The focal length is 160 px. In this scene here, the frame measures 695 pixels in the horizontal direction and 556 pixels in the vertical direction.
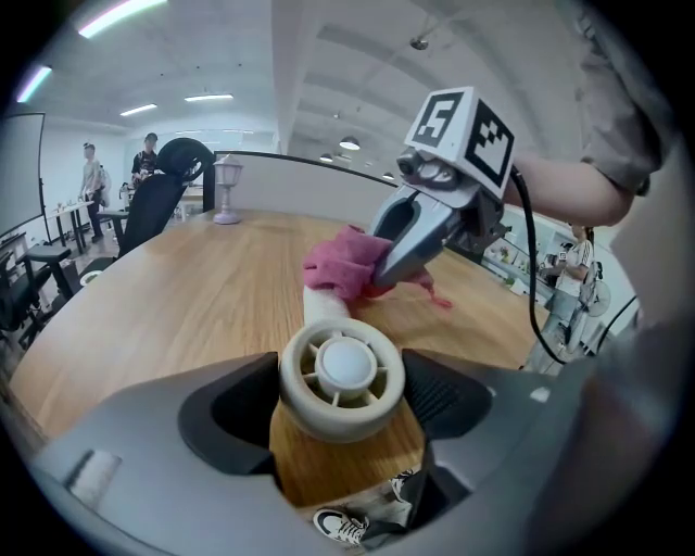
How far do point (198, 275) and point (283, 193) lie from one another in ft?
1.962

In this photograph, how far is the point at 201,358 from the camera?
0.094 m

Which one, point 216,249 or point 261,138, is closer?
point 216,249

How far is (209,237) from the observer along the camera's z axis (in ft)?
0.953

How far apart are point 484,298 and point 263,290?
1.521 ft

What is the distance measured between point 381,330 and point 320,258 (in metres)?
0.100

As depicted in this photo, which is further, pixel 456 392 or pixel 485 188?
pixel 485 188

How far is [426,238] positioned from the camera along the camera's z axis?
128 mm

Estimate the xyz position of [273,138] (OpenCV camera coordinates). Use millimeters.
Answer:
(-1987, -3839, 3536)

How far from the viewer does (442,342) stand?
170mm

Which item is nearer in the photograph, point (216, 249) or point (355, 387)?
point (355, 387)

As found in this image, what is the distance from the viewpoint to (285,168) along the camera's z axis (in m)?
0.601

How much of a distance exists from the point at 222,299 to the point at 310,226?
0.430 m

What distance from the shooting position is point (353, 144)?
126.75 inches

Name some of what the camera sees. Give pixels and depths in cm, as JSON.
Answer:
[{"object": "cloth", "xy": [345, 263], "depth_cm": 14.9}]

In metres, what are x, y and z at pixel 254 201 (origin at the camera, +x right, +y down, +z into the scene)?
(-0.391, -0.327, 0.624)

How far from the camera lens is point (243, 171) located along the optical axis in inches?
21.69

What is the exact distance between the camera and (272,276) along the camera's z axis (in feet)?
0.724
